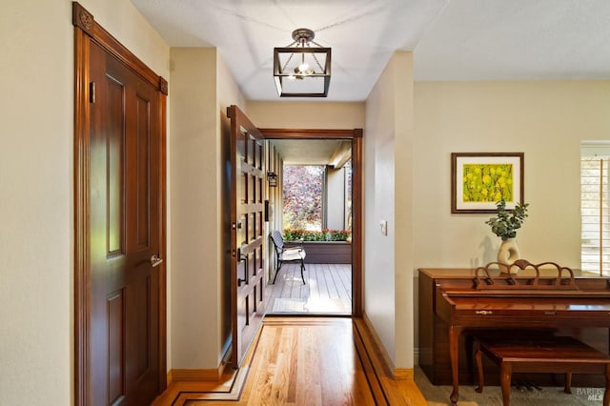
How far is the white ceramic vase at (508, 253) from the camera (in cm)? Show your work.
Edge pixels: (513, 238), (513, 273)
Actual size ~ 28.0 cm
Size in the image = 273 - 238 = 35 px
Focal length ~ 320 px
Distance = focal length * actual size / size in the image = 320 * 28.0 / 35 = 256.0 cm
